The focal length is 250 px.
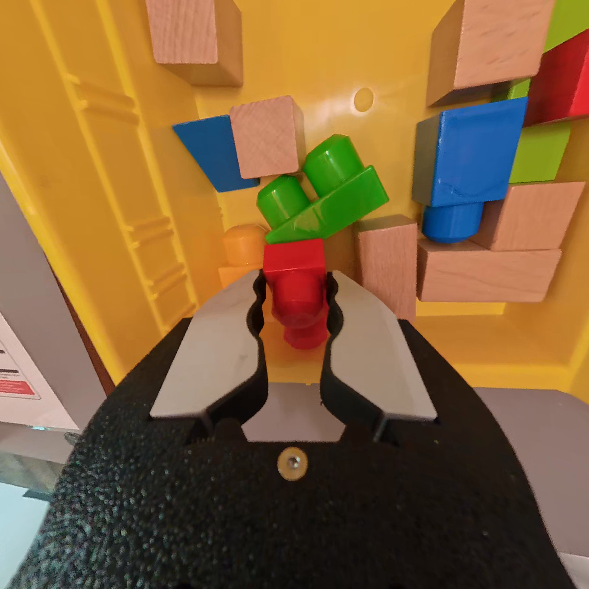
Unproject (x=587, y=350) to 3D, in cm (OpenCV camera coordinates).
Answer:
(13.8, 2.7, 11.7)

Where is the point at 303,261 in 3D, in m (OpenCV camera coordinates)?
(0.004, -0.016, 0.119)

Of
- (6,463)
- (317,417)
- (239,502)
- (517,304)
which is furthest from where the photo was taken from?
(6,463)

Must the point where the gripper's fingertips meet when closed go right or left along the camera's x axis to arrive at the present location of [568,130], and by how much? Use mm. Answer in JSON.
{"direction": "right", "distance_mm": 123}

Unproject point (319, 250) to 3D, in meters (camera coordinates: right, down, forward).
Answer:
(0.012, -0.022, 0.122)

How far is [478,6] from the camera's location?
88 millimetres

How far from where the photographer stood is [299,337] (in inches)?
5.67

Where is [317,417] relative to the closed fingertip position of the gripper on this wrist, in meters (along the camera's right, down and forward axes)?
(0.022, 0.130, 0.095)

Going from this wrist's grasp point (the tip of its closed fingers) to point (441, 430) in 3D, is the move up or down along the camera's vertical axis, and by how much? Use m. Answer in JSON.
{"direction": "down", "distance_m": 0.043}

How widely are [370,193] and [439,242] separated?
0.154ft

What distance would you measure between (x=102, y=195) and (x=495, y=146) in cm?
15.6

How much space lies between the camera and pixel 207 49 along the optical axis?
10.4 cm

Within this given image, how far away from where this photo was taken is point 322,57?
0.403 feet

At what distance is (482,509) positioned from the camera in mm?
43

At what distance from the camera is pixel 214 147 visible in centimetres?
12.9

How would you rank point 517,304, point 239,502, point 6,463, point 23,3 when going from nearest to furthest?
point 239,502
point 23,3
point 517,304
point 6,463

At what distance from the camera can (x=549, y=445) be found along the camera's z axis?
0.211m

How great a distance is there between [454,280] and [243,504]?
0.137 m

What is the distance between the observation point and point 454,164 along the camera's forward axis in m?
0.108

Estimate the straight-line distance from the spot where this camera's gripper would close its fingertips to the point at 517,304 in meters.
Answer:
0.139

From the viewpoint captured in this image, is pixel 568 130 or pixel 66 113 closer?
pixel 66 113

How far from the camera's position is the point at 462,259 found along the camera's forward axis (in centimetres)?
12.7

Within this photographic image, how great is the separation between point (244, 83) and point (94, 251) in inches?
4.57

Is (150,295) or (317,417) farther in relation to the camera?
(317,417)

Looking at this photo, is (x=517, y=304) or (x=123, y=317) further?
(x=517, y=304)

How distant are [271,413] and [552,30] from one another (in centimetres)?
29.5

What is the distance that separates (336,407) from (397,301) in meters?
0.088
